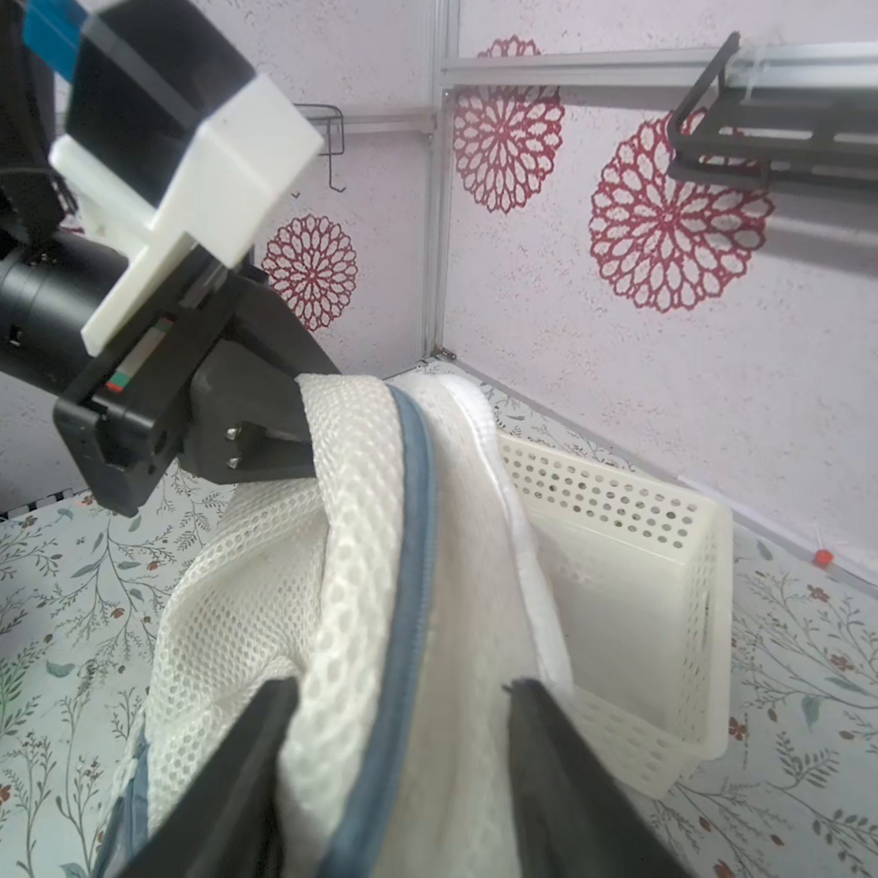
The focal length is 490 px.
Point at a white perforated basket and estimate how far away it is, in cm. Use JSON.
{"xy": [633, 538], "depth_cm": 53.0}
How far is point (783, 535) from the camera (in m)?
0.561
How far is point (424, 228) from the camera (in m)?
0.869
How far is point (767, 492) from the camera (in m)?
0.586
